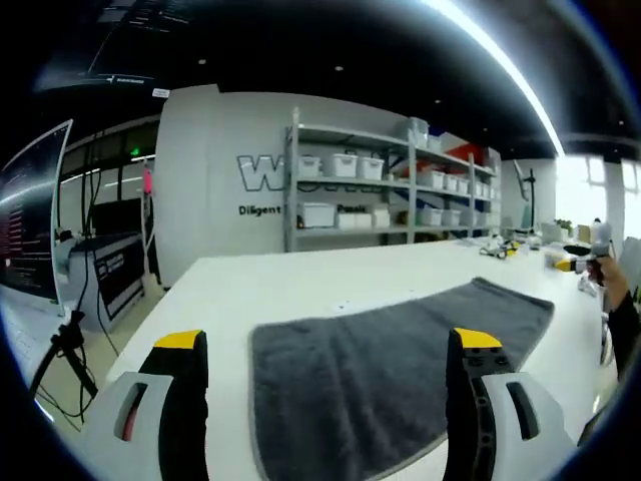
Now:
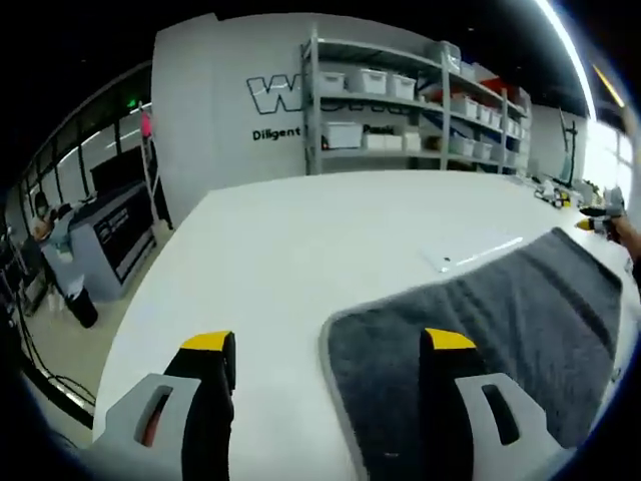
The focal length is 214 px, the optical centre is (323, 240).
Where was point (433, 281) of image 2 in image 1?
[320, 316]
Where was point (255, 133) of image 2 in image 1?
[241, 208]
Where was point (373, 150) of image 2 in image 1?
[344, 229]
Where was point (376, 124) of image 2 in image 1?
[349, 204]
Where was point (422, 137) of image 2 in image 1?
[391, 213]
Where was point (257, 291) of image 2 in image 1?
[226, 315]
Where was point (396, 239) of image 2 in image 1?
[313, 297]
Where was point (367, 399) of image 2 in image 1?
[262, 354]
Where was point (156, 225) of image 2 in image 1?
[146, 277]
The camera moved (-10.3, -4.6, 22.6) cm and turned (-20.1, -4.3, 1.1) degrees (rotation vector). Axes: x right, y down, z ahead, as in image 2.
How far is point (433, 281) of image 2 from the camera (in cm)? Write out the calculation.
Match in image 1: (320, 316)
Lens distortion: too large to triangulate
Depth ≈ 24.3 cm
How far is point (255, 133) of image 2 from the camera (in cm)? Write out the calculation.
Match in image 1: (241, 208)
Lens distortion: too large to triangulate
Depth ≈ 202.3 cm
